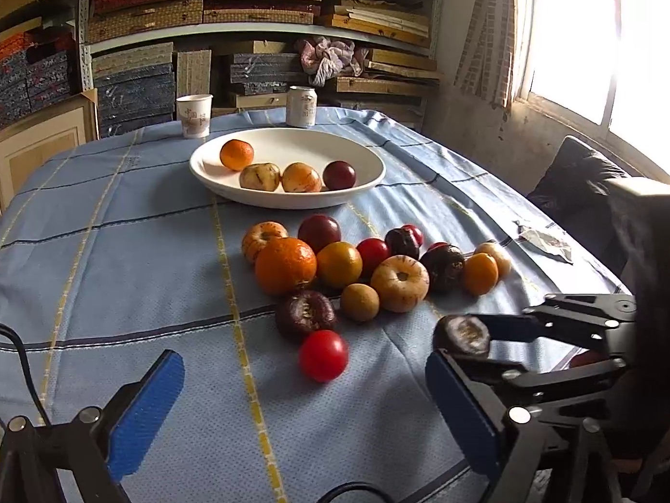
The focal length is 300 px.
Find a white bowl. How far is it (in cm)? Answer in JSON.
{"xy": [283, 146], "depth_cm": 45.3}
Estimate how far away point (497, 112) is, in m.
1.194
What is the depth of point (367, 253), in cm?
24.1
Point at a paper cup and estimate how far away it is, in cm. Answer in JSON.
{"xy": [194, 110], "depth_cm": 47.9}
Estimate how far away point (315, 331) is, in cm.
18.8
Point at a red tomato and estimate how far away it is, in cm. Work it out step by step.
Position in the image: (323, 354)
Opposite edges: (308, 375), (339, 335)
Span in pixels = √((339 − 308)² + (375 − 335)²) = 51 px
Physical span ≈ 3.0 cm
Depth = focal length × physical span / span in pixels = 300 × 3.0 / 51 = 17.6 cm
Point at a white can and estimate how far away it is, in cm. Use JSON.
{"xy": [301, 98], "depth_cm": 54.6}
